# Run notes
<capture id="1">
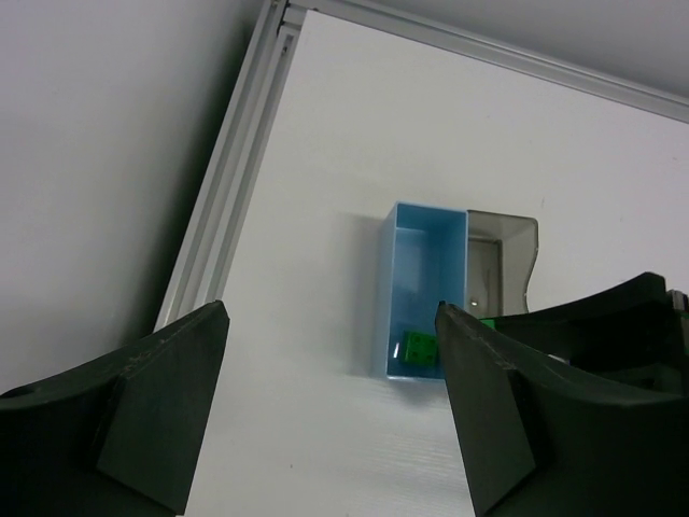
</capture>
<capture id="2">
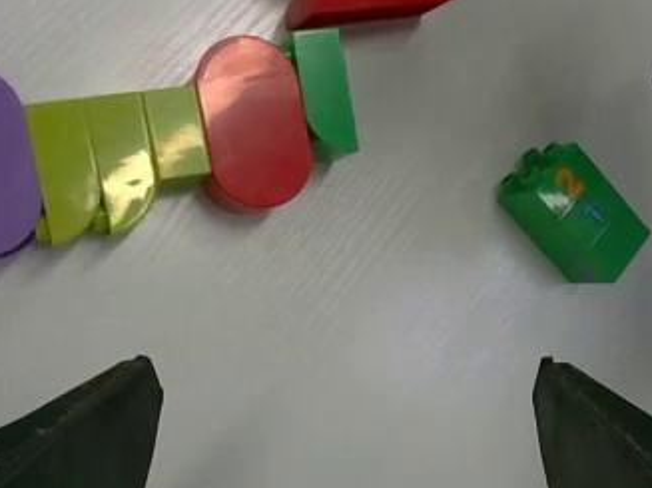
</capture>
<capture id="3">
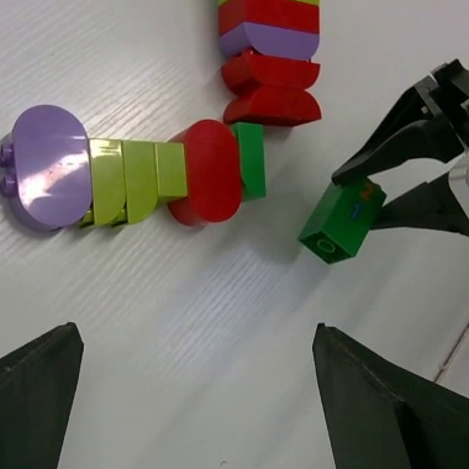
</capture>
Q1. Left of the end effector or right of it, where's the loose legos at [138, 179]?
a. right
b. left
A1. b

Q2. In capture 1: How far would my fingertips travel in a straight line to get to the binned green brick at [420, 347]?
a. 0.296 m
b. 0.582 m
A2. a

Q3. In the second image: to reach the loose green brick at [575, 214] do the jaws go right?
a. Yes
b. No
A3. a

